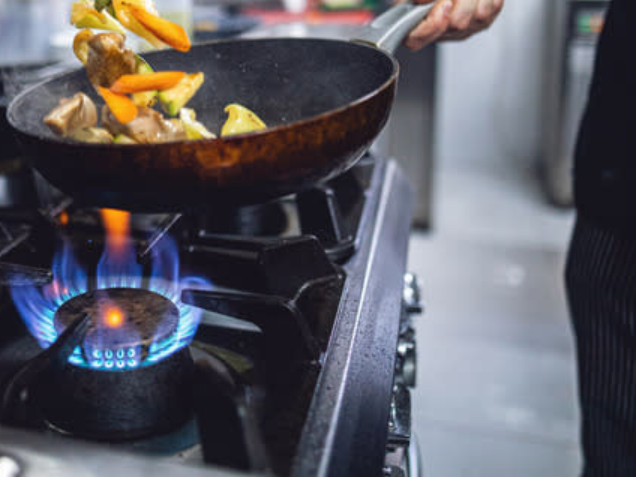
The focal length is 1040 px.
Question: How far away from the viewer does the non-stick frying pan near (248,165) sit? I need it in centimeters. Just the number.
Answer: 72.5

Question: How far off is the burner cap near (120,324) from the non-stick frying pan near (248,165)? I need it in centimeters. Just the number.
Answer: 14.5

